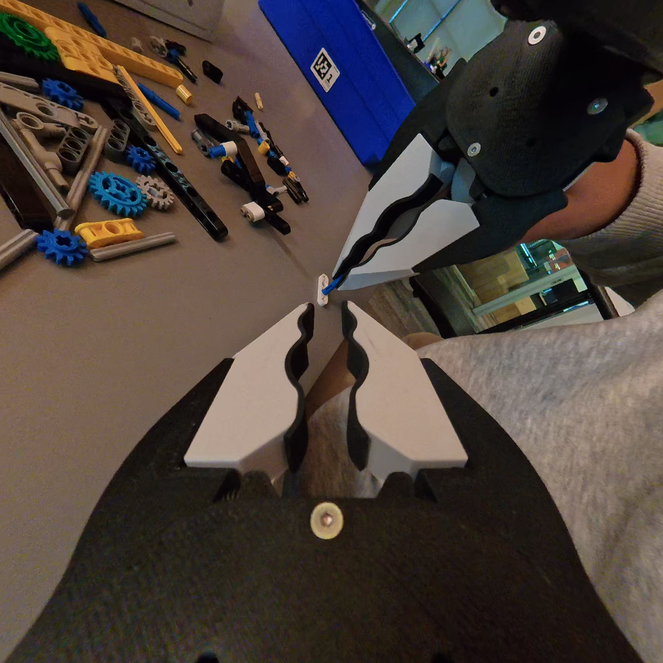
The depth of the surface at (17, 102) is 11.2cm.
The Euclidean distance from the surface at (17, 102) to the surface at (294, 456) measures 17.5cm.
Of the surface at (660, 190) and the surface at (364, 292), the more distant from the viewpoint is the surface at (364, 292).
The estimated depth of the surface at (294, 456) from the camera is 7.3cm.
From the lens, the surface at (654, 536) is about 10.4cm away.
